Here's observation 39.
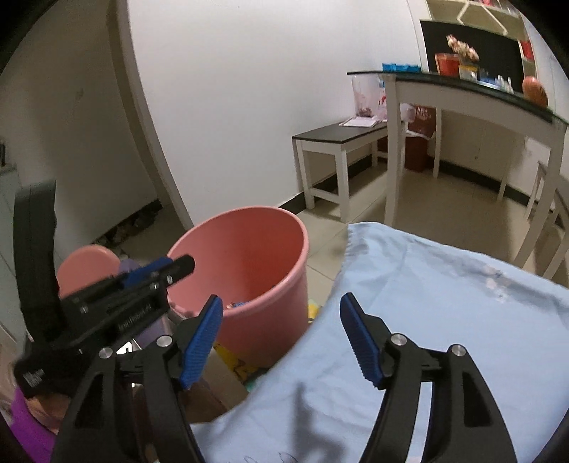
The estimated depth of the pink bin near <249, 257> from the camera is four hundred twenty-two millimetres.
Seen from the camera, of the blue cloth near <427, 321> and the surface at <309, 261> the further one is the surface at <309, 261>.
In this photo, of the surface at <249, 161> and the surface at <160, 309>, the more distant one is the surface at <249, 161>.
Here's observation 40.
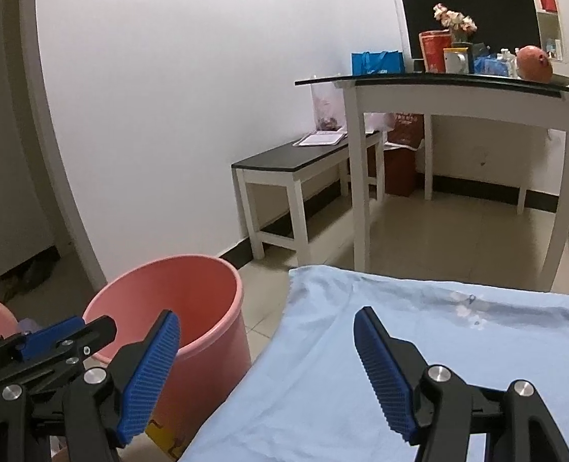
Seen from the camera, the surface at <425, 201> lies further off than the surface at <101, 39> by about one thousand thirty-one millimetres.
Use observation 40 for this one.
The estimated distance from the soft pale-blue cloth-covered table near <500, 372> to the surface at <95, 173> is one thousand sixteen millimetres.
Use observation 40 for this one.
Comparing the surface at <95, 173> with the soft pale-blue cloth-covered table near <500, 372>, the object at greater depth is the surface at <95, 173>.
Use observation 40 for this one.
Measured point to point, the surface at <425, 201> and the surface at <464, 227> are three hundred sixty-nine millimetres apart.
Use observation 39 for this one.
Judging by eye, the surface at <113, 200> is one thousand five hundred millimetres from the camera.
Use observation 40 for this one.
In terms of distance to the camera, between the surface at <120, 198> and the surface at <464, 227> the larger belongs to the surface at <464, 227>.
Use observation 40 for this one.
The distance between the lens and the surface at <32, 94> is seven hundred ten millimetres.
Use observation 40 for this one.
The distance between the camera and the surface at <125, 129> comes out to eight hundred fifty-two millimetres.
